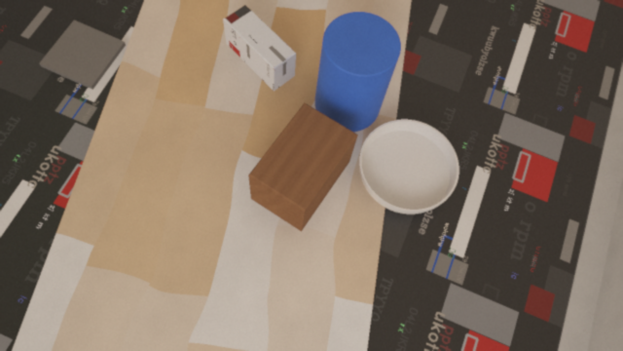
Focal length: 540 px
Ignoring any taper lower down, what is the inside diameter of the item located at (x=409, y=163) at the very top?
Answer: 8 cm
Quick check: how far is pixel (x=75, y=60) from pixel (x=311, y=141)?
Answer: 22 cm
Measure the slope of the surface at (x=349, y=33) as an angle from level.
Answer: 0 degrees
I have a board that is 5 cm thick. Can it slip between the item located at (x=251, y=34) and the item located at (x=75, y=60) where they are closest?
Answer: yes
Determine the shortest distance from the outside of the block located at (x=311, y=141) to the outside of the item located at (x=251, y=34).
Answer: 5 cm
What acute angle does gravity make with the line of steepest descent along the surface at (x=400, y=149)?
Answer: 90 degrees
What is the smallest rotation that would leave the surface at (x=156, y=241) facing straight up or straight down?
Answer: 0 degrees
